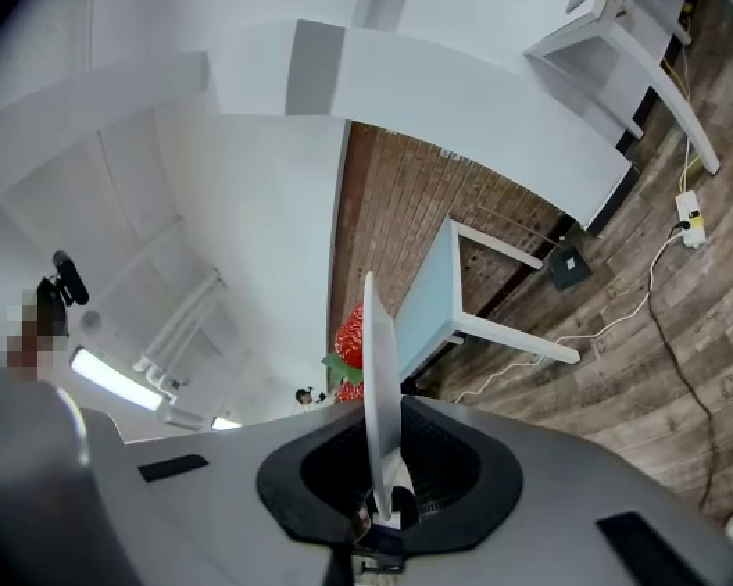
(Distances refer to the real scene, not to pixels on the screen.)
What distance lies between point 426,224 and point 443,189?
0.25m

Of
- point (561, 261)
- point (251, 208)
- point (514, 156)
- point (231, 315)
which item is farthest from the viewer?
point (231, 315)

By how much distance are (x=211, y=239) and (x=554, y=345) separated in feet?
8.84

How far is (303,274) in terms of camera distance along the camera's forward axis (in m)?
1.76

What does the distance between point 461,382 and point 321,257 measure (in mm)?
1599

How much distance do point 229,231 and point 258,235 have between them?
1.139ft

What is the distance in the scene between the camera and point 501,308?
1.41m

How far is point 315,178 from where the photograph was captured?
1.12 metres

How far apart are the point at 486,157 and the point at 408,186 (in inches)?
19.01

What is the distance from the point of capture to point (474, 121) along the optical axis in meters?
0.63

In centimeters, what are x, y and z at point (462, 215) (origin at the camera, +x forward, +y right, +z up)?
(112.1, 56.8, 46.5)

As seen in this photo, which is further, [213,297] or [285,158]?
[213,297]

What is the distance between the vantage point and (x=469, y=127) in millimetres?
652

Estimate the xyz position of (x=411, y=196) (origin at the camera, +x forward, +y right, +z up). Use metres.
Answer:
(1.148, 0.257, 0.573)

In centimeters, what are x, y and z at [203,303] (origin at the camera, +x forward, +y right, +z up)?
(205.5, -180.3, -11.5)

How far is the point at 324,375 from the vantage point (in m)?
3.55

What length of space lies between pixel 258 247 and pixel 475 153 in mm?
1694

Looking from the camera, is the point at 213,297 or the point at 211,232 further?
the point at 213,297

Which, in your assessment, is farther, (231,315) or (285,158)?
(231,315)

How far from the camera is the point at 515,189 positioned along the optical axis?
897 mm

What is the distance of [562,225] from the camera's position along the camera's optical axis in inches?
35.33

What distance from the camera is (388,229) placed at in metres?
1.37

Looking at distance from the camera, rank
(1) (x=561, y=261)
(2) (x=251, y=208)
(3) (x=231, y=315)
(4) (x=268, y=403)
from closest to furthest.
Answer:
(1) (x=561, y=261) → (2) (x=251, y=208) → (3) (x=231, y=315) → (4) (x=268, y=403)
